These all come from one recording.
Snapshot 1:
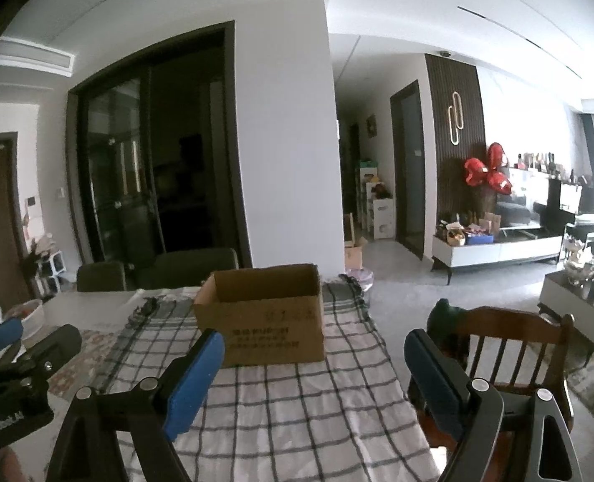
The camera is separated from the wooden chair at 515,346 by 3.7ft.
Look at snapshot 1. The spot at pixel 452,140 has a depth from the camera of 6.7ft.
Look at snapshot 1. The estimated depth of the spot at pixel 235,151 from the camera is 4.8ft.
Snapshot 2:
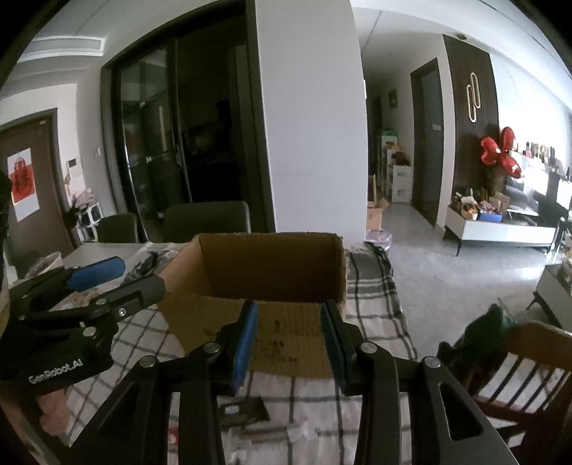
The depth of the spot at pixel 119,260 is 0.5ft.
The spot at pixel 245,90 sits 3.8ft from the camera.
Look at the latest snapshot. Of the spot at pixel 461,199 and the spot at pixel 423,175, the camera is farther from the spot at pixel 423,175.
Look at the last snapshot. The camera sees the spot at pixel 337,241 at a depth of 1.0ft.
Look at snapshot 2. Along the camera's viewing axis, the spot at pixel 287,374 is 0.9ft out.
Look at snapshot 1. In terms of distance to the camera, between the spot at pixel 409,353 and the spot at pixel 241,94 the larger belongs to the spot at pixel 241,94.
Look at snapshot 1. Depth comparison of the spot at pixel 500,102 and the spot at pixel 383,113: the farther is the spot at pixel 383,113.
